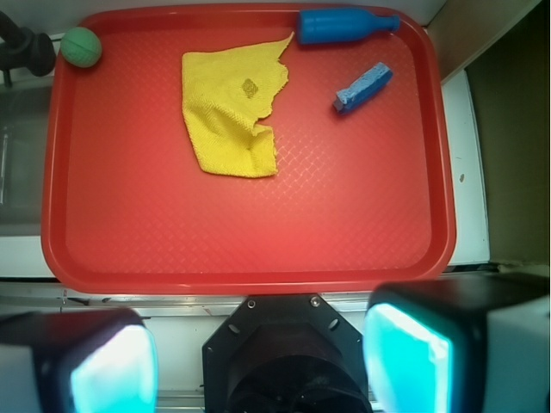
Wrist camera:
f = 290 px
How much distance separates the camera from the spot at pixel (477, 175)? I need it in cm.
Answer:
About 29.3 centimetres.
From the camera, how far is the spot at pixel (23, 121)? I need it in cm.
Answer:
Its depth is about 27.4 centimetres.
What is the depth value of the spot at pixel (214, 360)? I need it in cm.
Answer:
Approximately 23.9 centimetres.
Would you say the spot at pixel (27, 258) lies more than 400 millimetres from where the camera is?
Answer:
No
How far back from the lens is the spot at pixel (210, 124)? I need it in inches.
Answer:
The spot at pixel (210, 124) sits about 10.5 inches away.
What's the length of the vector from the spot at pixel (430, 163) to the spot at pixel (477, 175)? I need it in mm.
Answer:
Roughly 65 millimetres in a straight line.
